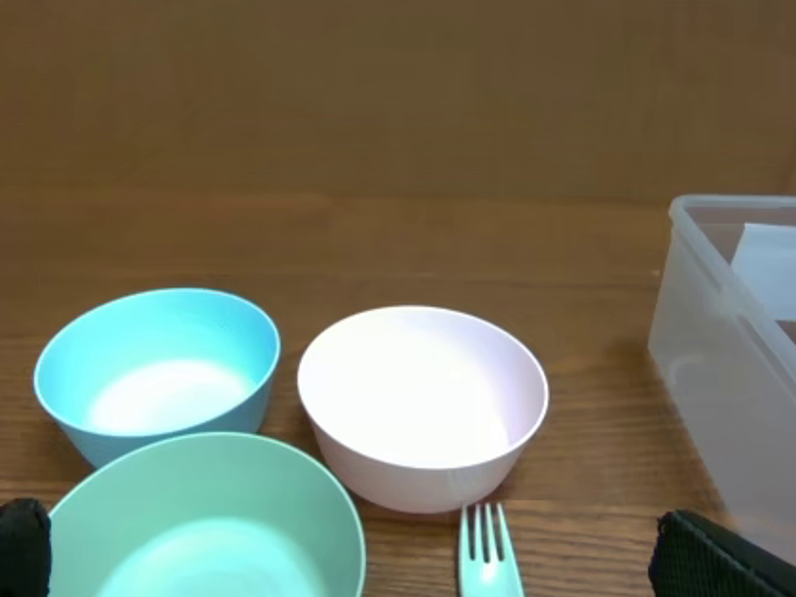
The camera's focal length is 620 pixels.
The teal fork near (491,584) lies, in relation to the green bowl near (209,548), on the right side of it in the image.
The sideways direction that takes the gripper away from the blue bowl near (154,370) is right.
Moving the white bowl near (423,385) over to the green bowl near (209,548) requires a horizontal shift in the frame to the left.
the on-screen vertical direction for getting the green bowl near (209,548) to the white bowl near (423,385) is up
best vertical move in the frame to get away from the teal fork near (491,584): up
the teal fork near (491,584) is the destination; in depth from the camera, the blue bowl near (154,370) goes closer
